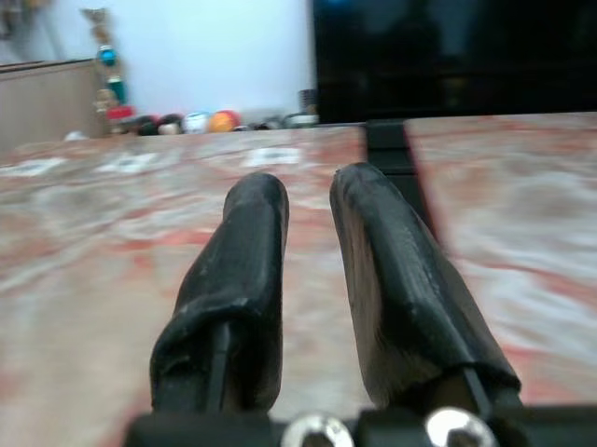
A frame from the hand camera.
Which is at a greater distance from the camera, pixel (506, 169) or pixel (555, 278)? pixel (506, 169)
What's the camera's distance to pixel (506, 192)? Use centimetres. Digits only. 45
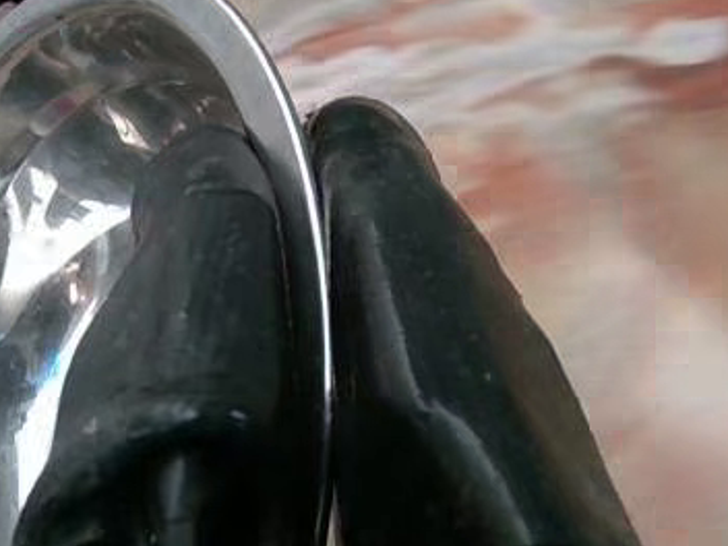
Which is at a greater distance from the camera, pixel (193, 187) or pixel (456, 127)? pixel (456, 127)
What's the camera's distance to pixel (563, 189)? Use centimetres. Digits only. 24
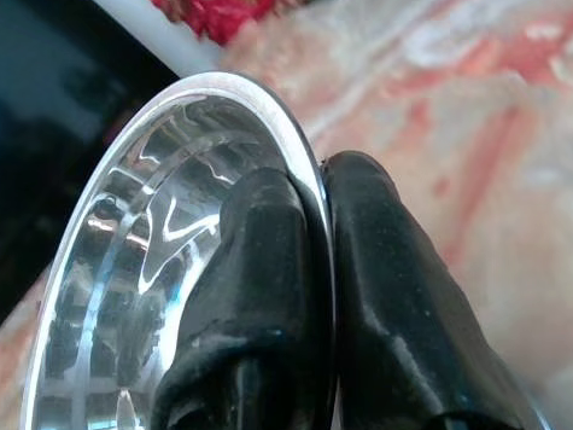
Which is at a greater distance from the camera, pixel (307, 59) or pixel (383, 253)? pixel (307, 59)
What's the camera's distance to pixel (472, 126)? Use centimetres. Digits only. 29
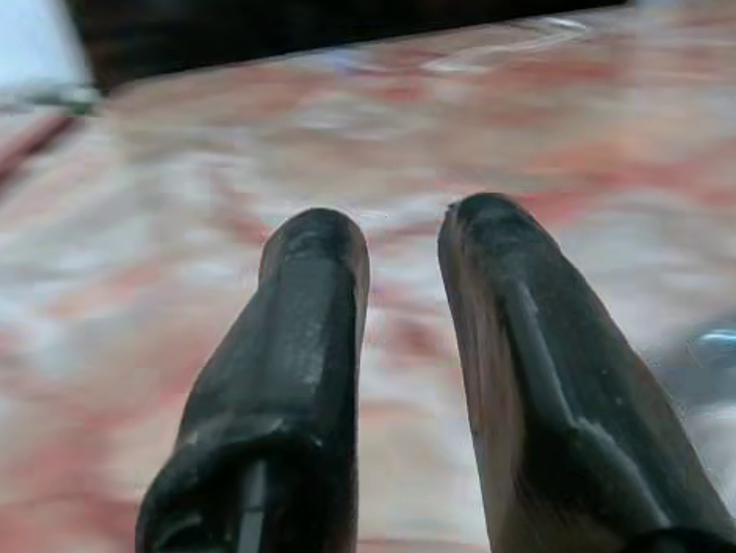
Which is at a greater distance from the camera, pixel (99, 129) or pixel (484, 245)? pixel (99, 129)
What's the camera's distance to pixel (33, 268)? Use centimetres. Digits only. 42
